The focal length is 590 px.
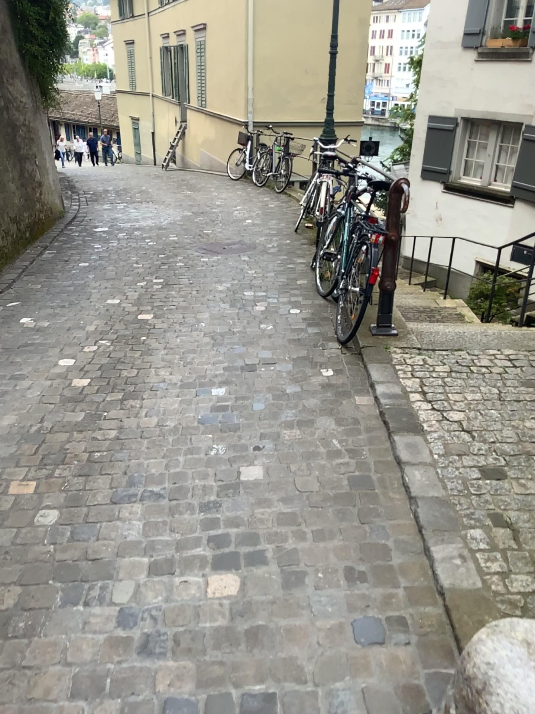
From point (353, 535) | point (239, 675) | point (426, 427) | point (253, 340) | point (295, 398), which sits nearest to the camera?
point (239, 675)

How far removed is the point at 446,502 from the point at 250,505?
0.73 meters

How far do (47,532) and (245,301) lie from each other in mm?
2814

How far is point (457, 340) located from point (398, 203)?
0.94m

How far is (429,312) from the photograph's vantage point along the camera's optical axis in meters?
4.38

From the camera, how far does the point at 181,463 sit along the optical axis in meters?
2.55

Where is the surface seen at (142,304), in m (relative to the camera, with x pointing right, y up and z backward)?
(-0.98, 0.35, -4.64)

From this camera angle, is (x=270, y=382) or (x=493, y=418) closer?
(x=493, y=418)

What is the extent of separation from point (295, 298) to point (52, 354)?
1.92 metres

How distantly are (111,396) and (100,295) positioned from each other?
193cm

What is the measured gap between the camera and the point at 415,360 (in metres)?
3.41

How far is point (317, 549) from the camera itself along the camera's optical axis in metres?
2.02

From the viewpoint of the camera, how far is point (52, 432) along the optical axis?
9.22ft

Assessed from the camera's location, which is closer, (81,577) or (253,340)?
(81,577)

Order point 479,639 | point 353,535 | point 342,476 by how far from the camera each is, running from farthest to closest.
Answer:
point 342,476, point 353,535, point 479,639

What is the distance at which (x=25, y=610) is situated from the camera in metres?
1.80

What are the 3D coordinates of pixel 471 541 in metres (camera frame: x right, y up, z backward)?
(0.69, -0.65, -2.00)

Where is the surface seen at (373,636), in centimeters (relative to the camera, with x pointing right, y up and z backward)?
(31, -82, -169)

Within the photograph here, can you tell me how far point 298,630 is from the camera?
1.71 m

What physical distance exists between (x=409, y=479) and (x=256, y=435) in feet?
2.46

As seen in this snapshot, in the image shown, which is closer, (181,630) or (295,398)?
(181,630)

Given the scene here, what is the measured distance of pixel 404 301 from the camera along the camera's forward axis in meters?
4.70

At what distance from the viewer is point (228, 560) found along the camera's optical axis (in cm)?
198
